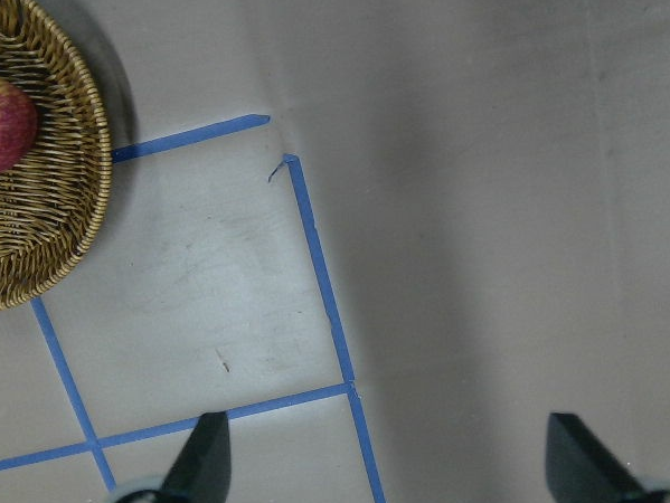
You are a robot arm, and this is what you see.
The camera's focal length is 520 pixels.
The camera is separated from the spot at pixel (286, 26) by 38 centimetres.
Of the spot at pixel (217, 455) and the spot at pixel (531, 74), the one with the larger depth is the spot at pixel (531, 74).
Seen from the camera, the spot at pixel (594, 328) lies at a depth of 44 centimetres.
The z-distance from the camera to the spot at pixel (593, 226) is 42 centimetres.
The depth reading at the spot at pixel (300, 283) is 42 centimetres.
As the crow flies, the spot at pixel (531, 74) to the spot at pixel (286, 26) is 19 centimetres.
